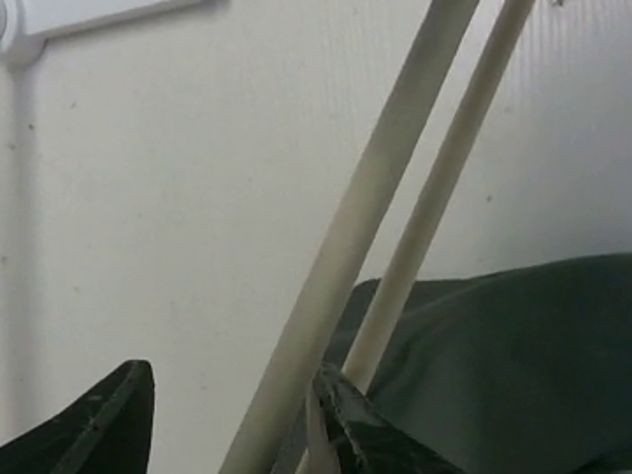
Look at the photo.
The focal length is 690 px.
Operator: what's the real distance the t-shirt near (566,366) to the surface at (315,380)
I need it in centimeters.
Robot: 21.0
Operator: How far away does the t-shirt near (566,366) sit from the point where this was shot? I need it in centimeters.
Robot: 30.8
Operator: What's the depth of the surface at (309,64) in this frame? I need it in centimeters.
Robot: 40.4
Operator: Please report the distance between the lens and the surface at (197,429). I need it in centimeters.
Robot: 44.3
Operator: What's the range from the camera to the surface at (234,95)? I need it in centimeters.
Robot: 42.7
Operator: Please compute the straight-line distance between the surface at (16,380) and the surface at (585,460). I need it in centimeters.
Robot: 42.4
